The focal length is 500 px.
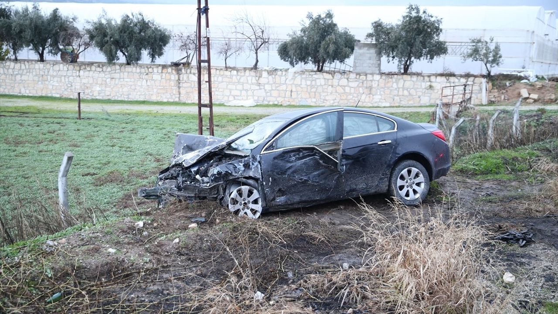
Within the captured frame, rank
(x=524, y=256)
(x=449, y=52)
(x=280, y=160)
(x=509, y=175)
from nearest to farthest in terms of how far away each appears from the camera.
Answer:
(x=524, y=256) < (x=280, y=160) < (x=509, y=175) < (x=449, y=52)

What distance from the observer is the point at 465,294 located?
162 inches

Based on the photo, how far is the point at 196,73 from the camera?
2802 centimetres

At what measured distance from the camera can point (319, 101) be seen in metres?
28.8

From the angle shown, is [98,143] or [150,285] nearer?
[150,285]

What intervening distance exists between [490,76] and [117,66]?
73.0 ft

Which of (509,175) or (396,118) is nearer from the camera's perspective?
(396,118)

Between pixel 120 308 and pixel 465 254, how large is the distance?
9.91ft

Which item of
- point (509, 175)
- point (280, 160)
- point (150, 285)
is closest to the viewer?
point (150, 285)

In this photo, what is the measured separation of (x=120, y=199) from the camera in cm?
961

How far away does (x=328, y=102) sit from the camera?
2875 centimetres

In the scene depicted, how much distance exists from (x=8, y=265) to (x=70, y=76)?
2892 centimetres

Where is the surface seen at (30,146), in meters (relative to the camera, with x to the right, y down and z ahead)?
(-7.25, -0.31, 14.55)

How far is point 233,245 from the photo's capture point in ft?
17.9

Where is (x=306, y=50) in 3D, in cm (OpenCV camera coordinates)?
(169, -662, 3094)

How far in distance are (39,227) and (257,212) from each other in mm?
2887

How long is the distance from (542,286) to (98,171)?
976cm

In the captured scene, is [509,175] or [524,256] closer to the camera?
[524,256]

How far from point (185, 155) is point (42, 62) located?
28.0 meters

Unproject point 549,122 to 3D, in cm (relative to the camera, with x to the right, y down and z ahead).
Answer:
(768, -99, 1416)

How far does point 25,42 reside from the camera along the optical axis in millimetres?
32812

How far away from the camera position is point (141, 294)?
173 inches

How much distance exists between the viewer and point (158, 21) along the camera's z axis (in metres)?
39.8
